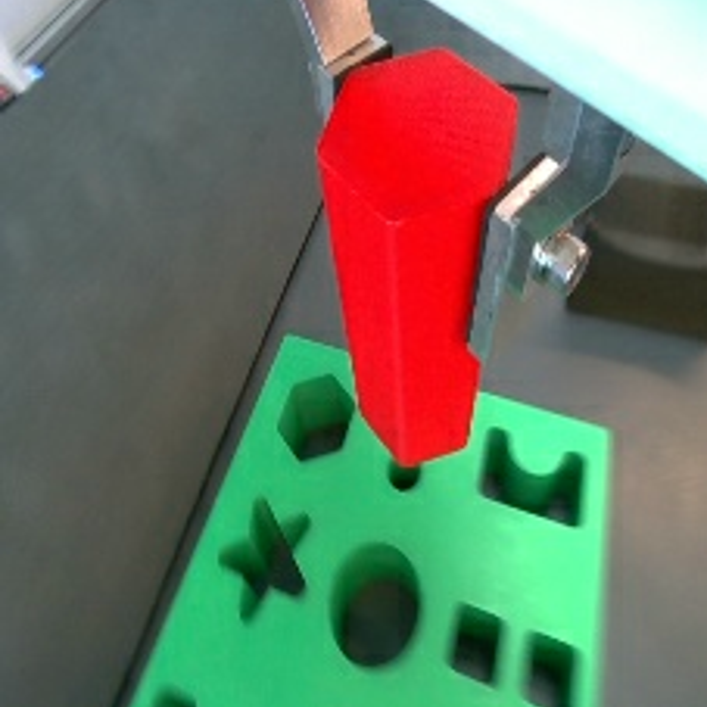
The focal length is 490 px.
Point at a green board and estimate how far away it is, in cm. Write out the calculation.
Pixel: (337, 596)
Endpoints: (197, 546), (605, 558)
Apparent size = √((605 - 197)² + (558 - 546)²) = 408 px
True size ≈ 23.4 cm
Distance = focal length · true size / apparent size = 490 · 23.4 / 408 = 28.1 cm
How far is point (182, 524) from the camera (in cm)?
33.7
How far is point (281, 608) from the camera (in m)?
0.268
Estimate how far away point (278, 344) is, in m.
0.410
